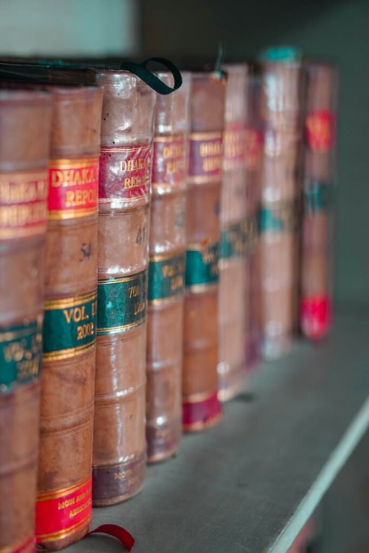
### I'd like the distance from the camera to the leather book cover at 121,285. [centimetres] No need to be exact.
Looks like 74 cm.

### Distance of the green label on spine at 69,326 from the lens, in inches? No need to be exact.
Maybe 27 in.

